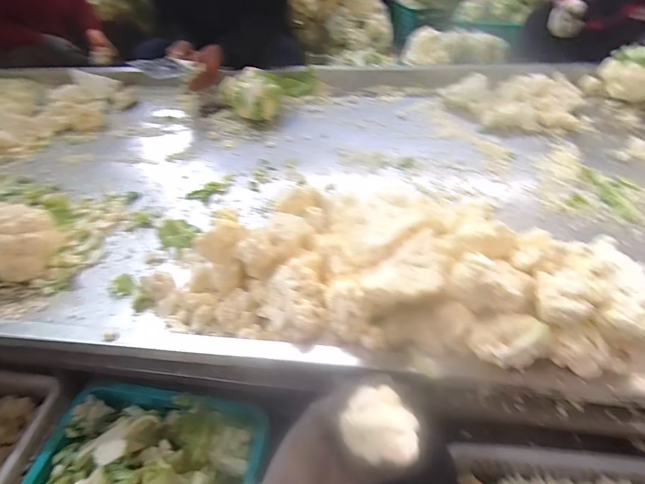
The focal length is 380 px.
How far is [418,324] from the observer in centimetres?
52.9

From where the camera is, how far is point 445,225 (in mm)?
679

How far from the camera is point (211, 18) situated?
147.3 cm

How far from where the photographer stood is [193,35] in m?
1.49

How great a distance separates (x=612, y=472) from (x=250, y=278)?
650 mm

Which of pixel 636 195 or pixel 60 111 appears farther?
pixel 60 111

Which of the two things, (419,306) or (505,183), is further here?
(505,183)

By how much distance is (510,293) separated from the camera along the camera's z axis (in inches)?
18.29

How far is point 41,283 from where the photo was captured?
0.71 meters

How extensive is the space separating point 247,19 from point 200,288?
131.5cm

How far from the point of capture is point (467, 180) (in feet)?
2.90

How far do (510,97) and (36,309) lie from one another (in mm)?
1281

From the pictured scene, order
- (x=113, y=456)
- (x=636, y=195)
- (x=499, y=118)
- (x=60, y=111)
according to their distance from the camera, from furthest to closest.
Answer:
1. (x=60, y=111)
2. (x=499, y=118)
3. (x=636, y=195)
4. (x=113, y=456)

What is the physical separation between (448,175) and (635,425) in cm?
58.3

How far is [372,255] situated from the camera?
1.823ft

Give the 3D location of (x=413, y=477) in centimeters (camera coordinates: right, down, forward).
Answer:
(10.0, 25.7, 41.1)

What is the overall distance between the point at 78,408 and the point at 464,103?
1204 millimetres

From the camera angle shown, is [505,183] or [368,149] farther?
[368,149]

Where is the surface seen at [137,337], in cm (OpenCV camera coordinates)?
(-27.8, 14.4, 56.5)

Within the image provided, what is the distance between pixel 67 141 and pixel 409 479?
126.2 cm

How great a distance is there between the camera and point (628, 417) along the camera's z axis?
1.620ft

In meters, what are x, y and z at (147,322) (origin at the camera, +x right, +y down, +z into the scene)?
(-0.297, 0.136, 0.637)

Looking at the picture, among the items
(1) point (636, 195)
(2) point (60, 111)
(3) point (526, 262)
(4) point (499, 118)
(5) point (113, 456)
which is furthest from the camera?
(2) point (60, 111)
